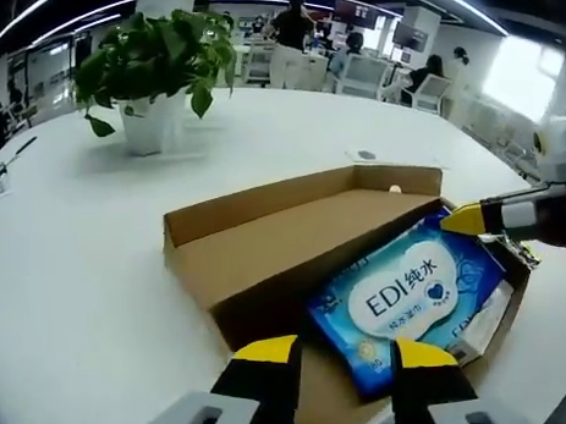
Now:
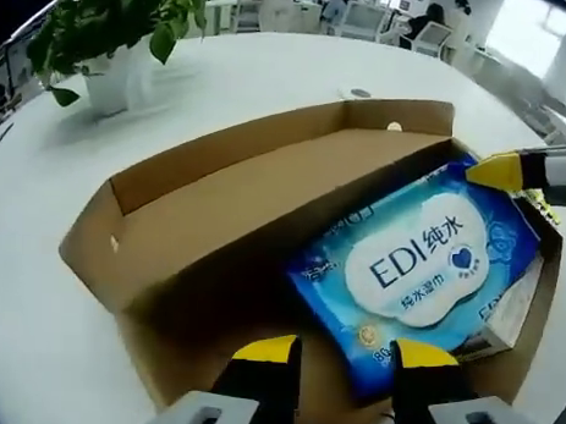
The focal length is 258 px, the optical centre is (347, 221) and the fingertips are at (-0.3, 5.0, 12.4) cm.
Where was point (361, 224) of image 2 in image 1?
[358, 271]
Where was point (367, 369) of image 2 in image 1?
[365, 375]
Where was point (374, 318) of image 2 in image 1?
[370, 338]
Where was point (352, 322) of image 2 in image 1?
[354, 341]
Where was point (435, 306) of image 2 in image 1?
[415, 327]
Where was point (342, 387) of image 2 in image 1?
[346, 390]
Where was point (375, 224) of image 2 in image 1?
[369, 270]
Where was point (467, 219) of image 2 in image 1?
[440, 260]
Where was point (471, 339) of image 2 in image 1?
[450, 349]
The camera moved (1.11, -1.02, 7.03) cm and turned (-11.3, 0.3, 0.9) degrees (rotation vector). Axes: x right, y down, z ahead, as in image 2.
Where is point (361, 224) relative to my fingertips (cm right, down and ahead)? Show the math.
In image 1: (358, 271)
Lens distortion: too large to triangulate
Estimated depth ≈ 16.8 cm
Right of the camera = (x - centre x) · depth / focal length = (361 - 347) · 16.8 / 258 = 0.9 cm
Down from the camera = (y - centre y) · depth / focal length = (224 - 221) · 16.8 / 258 = 0.2 cm
From the fingertips = (right, down, depth) - fingertips = (0.9, 0.2, 16.8) - (-0.3, 5.0, 12.4) = (1.2, -4.8, 4.4) cm
Would the fingertips close on that exact spot? no
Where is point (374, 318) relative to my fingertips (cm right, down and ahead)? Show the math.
In image 1: (370, 338)
Lens distortion: too large to triangulate
Estimated depth ≈ 14.3 cm
Right of the camera ≈ 1.6 cm
Down from the camera ≈ 5.7 cm
From the fingertips = (right, down, depth) - fingertips = (1.6, 5.7, 14.3) - (-0.3, 5.0, 12.4) = (1.9, 0.7, 1.9) cm
Would the fingertips close on that exact spot? no
